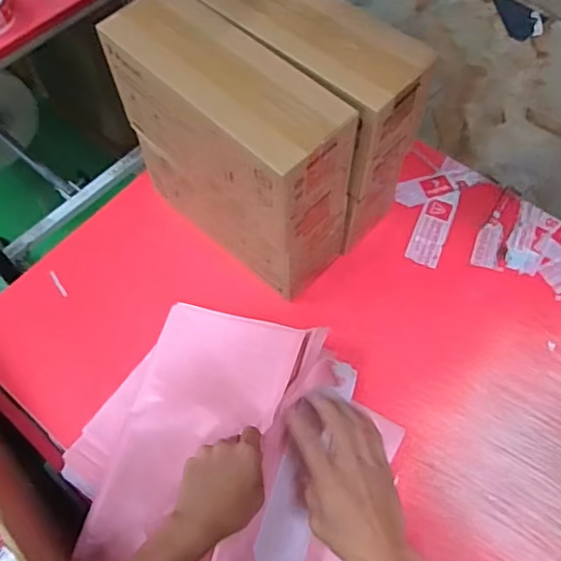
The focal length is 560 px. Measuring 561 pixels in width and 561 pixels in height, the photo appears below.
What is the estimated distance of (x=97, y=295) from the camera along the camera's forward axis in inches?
32.19

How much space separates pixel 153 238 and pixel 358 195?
0.356m

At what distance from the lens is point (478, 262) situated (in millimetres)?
806

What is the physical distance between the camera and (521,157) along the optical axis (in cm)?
195.1

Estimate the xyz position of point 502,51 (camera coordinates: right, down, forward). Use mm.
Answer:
(867, -897, 2227)

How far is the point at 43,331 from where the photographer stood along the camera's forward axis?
2.539 ft

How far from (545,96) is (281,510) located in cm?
203.0

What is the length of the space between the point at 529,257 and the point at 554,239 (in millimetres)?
50

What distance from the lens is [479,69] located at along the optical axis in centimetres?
218.6

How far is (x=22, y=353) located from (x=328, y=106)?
1.743ft

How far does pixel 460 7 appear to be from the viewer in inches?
91.09

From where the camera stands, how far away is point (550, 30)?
2.242 metres

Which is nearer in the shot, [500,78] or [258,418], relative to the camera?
[258,418]

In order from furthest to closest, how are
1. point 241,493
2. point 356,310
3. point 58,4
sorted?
point 58,4 → point 356,310 → point 241,493

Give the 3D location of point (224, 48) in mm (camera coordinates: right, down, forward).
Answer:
(-59, -242, 585)

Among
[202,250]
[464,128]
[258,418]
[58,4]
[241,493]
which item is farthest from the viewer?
[464,128]

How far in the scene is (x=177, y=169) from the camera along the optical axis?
71.6 cm

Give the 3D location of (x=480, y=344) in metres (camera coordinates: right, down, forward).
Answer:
(0.266, 0.087, 0.748)

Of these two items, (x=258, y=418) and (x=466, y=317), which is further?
(x=466, y=317)

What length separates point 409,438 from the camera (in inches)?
26.63

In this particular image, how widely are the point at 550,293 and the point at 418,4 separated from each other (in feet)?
6.297

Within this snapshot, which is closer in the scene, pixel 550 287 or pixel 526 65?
pixel 550 287

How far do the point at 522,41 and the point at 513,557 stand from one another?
2167mm
